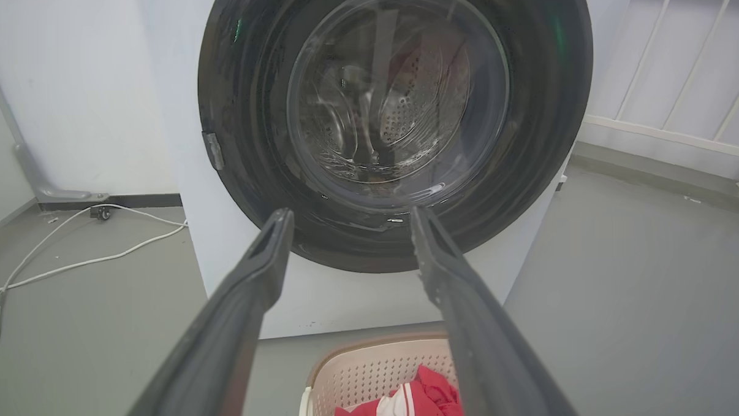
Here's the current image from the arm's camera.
Say whether point <319, 375> is located less than 1 m from the camera that shot this.
Answer:
yes
What depth does the camera see point <452, 184> at? Round it.
Answer:
0.49 m
Please determine how far apart point <424, 158> and point <282, 75> are. Round it.
Answer:
0.26 m
What depth does the camera see point <155, 4> at? Round it.
Answer:
0.30 m
Find out if point <424, 158> is farther than 0.2 m from the camera
Answer:
yes
Which is closest to the camera between point <658, 319> and point <372, 17>?
Answer:
point <372, 17>
